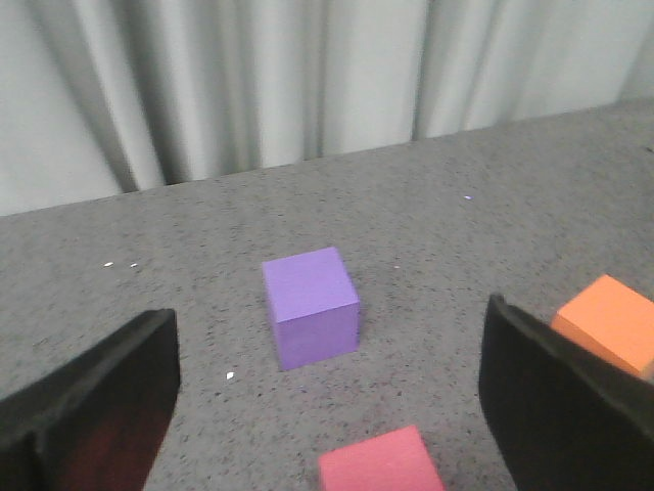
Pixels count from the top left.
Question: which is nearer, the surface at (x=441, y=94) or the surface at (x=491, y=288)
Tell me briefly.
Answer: Pretty sure it's the surface at (x=491, y=288).

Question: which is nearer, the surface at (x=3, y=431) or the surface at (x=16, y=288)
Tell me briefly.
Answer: Pretty sure it's the surface at (x=3, y=431).

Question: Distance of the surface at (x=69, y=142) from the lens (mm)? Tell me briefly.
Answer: It's 502 mm away.

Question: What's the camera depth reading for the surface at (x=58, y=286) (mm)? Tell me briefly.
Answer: I'd estimate 450 mm.

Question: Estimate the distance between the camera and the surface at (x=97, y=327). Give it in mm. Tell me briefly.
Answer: Somewhere near 417 mm.

